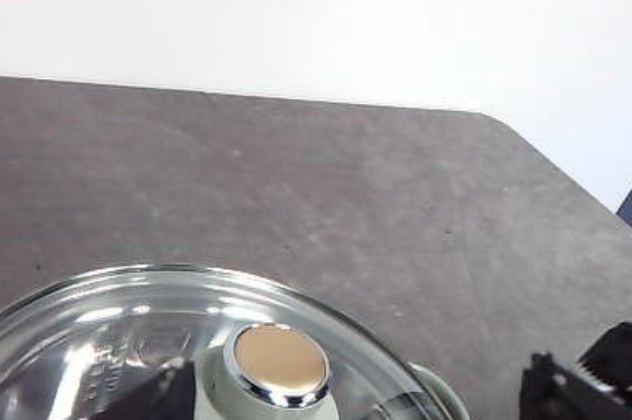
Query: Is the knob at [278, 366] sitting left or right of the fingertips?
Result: left
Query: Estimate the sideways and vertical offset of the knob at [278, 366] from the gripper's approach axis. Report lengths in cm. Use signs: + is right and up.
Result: (-3.3, -8.2)
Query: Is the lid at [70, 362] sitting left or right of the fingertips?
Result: left
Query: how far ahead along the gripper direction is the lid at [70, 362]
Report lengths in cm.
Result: 19.7
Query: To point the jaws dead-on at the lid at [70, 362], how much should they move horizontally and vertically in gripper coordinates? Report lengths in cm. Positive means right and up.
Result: (-13.8, -11.2)
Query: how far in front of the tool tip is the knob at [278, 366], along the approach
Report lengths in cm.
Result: 14.3
